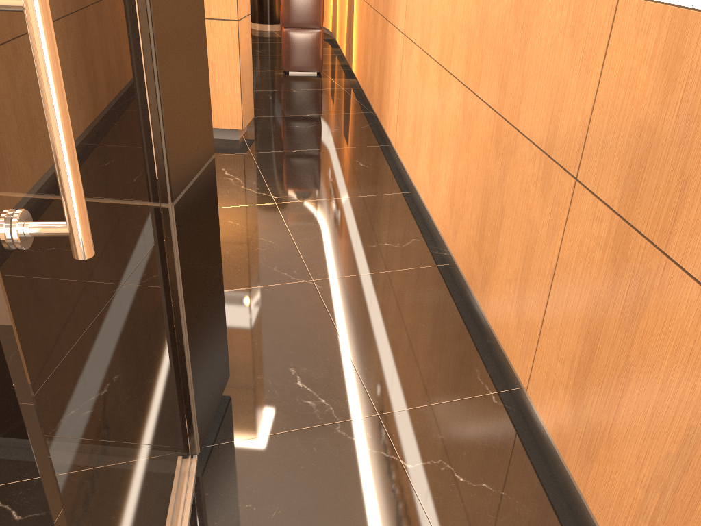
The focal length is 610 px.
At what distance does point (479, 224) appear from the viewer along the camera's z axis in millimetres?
2727

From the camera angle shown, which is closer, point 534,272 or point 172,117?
point 172,117

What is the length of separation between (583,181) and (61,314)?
4.86 feet

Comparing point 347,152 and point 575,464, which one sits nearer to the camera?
point 575,464

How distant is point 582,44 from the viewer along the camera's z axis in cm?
178

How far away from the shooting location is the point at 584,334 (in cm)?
180

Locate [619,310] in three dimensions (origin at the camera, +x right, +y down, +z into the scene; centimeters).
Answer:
(71, 13, 162)

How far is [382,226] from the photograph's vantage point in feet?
12.0

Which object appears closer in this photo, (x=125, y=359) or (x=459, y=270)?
(x=125, y=359)

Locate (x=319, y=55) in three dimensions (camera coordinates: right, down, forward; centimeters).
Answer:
(-37, -246, 720)

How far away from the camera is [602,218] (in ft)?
5.56

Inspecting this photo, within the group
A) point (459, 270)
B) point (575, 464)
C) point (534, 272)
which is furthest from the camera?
point (459, 270)

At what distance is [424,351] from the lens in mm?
2599

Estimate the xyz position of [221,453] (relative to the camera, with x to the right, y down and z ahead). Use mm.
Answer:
(-436, 642, 2053)

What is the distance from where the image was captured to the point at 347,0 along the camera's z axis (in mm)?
7544

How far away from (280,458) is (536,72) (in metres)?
1.59

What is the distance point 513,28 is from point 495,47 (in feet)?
0.61

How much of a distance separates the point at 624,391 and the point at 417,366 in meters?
1.01

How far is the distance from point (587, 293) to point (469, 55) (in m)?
1.49

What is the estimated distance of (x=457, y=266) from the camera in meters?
3.26

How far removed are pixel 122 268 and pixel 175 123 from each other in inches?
20.3

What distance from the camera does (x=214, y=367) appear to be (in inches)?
82.0

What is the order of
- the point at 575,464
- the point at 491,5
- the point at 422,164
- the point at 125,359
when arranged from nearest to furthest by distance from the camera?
the point at 125,359 < the point at 575,464 < the point at 491,5 < the point at 422,164
